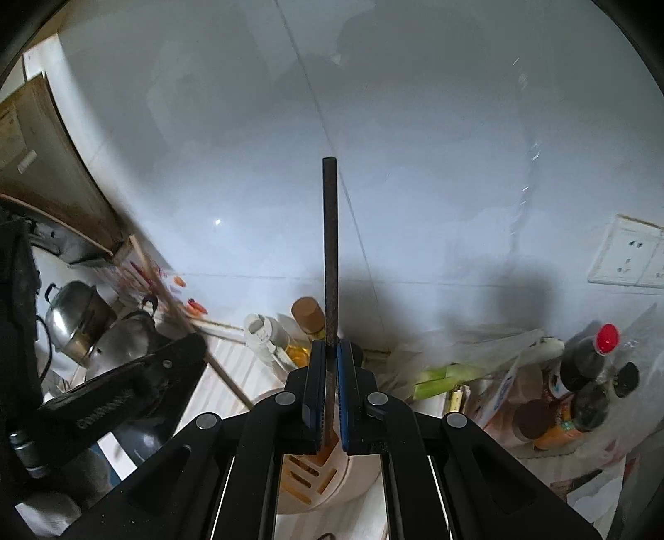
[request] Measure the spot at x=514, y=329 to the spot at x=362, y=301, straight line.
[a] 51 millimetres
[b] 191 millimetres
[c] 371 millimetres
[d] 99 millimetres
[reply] [b] 191 millimetres
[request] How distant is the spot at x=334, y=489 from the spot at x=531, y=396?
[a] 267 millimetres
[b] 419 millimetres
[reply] [a] 267 millimetres
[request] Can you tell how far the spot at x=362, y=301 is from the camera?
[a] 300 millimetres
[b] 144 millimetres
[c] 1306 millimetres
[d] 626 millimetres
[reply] [a] 300 millimetres
